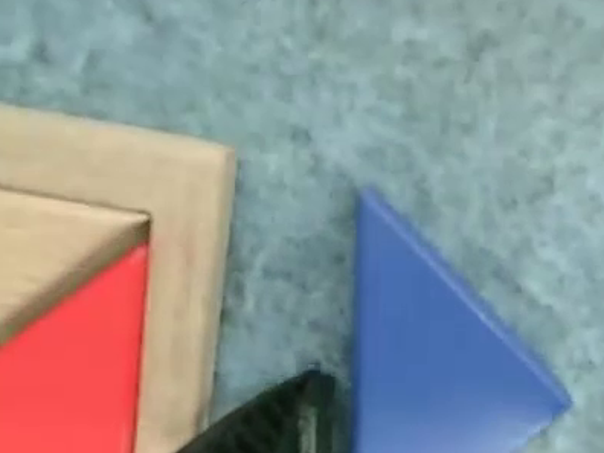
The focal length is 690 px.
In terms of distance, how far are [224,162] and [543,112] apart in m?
0.047

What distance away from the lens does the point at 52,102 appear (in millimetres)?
108

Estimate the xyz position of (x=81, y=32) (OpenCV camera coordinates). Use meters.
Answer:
(-0.032, -0.028, 0.105)

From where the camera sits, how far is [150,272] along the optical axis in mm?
105

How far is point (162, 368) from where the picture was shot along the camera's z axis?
0.108 metres

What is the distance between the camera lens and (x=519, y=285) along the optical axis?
0.350ft

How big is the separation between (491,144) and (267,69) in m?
0.035

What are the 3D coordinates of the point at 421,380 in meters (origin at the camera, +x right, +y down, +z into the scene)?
(0.018, 0.023, 0.101)

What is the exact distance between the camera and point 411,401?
4.03 inches

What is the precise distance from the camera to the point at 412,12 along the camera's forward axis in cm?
9.9

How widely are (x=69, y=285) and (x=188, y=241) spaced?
0.77 inches

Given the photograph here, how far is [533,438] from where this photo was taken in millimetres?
113

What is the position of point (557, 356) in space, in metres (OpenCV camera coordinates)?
(0.042, 0.021, 0.109)

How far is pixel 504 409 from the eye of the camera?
102 millimetres

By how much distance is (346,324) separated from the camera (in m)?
0.111

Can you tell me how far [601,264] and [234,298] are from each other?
0.059 metres

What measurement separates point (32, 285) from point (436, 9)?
2.81 inches

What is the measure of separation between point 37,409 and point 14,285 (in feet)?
0.067
